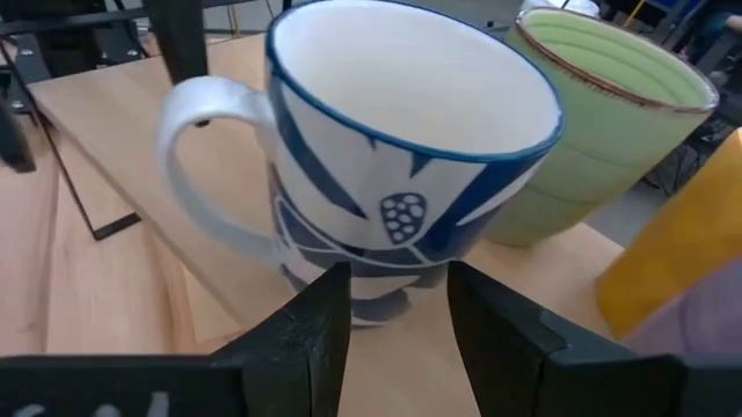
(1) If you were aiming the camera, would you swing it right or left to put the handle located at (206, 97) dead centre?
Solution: left
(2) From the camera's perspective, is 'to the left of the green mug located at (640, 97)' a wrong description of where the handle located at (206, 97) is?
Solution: no
